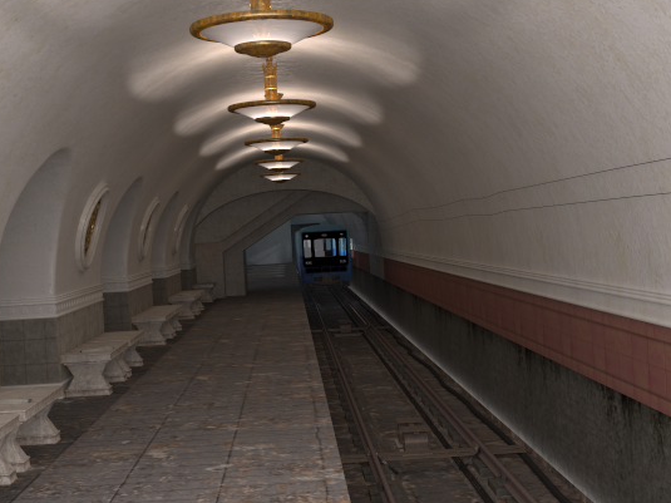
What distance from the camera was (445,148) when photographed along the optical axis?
15252 millimetres

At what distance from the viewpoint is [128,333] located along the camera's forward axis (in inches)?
634

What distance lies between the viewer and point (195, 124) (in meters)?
17.9

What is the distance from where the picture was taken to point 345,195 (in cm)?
3188

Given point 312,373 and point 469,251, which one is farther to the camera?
point 469,251

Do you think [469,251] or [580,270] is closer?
[580,270]

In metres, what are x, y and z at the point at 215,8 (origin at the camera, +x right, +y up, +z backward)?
(-1.13, 2.27, -10.36)

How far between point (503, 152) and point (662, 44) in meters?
5.63

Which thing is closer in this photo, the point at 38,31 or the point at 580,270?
the point at 38,31

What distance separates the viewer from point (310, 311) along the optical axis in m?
40.0

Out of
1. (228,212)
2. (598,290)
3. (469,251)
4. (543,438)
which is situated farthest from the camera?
(228,212)

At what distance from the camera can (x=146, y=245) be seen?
21.2 m

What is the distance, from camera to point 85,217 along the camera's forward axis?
46.7 ft

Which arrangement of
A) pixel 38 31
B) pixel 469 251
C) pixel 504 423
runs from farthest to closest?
pixel 469 251 > pixel 504 423 > pixel 38 31

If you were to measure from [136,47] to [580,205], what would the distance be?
4421 mm

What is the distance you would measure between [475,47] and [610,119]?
1932mm

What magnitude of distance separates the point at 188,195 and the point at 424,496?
15.1 metres

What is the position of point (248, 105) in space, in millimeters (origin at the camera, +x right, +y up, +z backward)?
(-951, 1598, -12179)

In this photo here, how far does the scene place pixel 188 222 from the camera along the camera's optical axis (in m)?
30.9

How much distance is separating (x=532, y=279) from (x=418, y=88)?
2635mm

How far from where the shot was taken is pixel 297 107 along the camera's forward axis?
12.4 meters

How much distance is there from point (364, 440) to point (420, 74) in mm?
4899

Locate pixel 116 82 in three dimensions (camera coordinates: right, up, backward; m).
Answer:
(-2.26, 1.74, -11.38)
